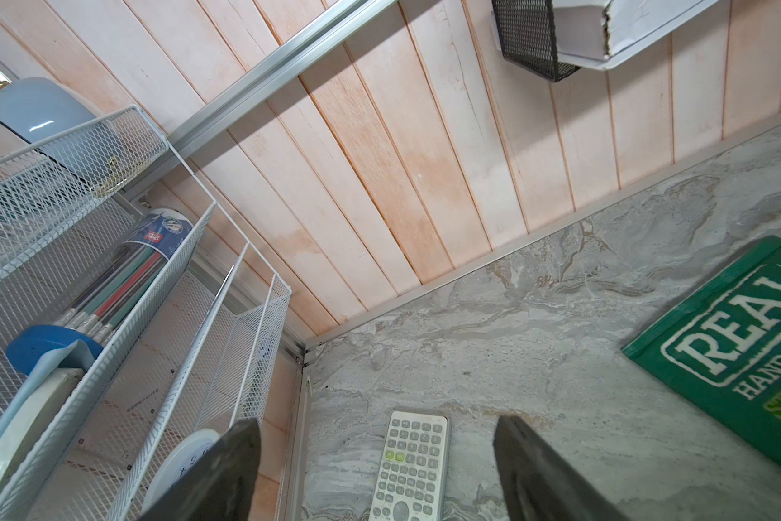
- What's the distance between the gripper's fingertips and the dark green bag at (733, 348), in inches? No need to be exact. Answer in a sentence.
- The dark green bag at (733, 348) sits 14 in from the gripper's fingertips.
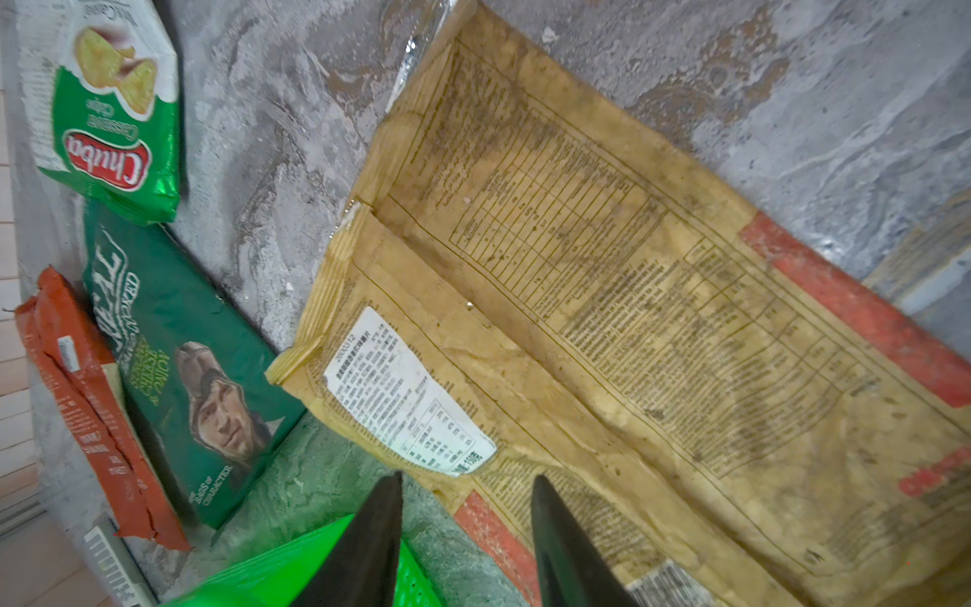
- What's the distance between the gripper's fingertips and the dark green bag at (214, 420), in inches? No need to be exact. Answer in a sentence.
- The dark green bag at (214, 420) sits 11 in from the gripper's fingertips.
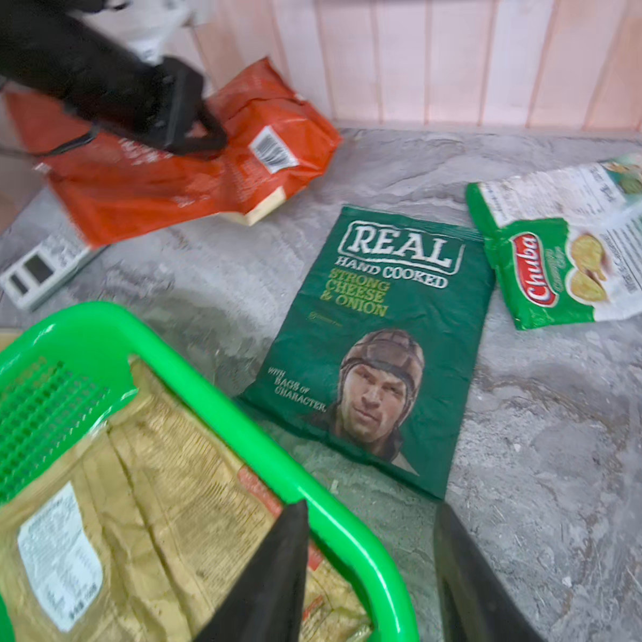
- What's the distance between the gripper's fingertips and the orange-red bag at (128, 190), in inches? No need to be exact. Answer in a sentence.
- The orange-red bag at (128, 190) sits 14 in from the gripper's fingertips.
